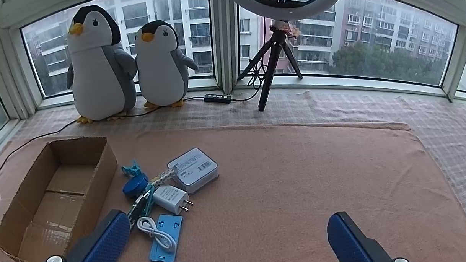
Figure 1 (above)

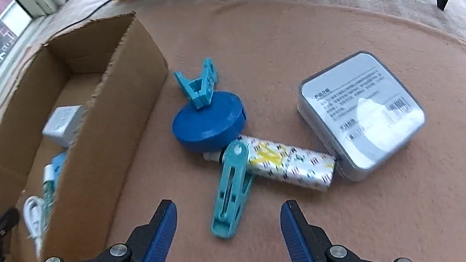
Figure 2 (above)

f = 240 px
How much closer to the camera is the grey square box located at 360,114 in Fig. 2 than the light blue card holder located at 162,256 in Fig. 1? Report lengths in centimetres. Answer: 16.9
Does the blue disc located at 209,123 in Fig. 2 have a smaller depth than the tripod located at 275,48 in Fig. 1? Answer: yep
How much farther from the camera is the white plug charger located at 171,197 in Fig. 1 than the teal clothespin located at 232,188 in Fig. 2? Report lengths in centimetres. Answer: 21.8
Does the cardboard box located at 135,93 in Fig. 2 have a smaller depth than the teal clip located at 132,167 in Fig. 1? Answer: yep
